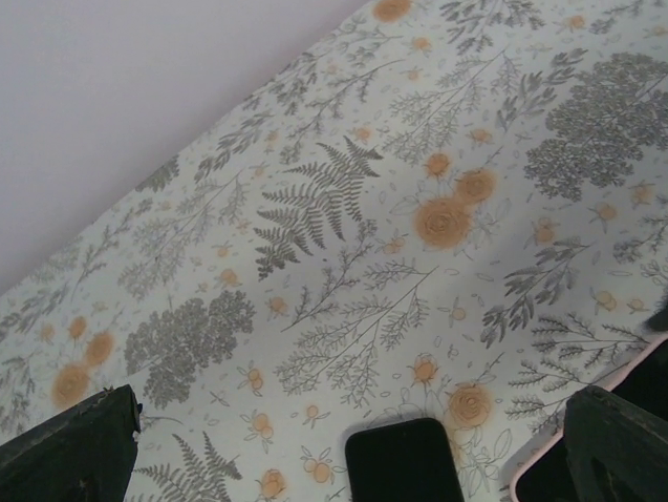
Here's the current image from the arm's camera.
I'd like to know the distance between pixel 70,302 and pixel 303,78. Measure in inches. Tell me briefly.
Around 13.1 inches.
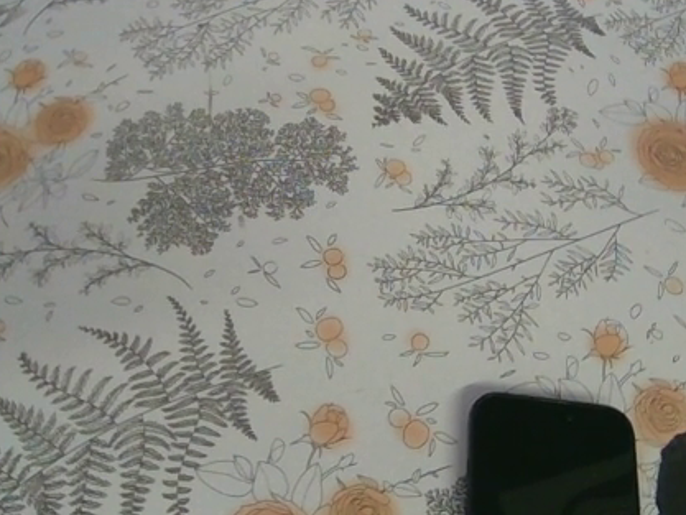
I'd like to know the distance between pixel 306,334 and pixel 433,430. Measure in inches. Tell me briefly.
Around 2.8 inches.
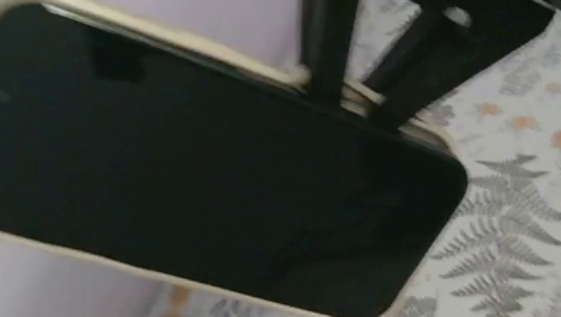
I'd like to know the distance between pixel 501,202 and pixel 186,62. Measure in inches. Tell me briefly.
Around 14.9 inches.
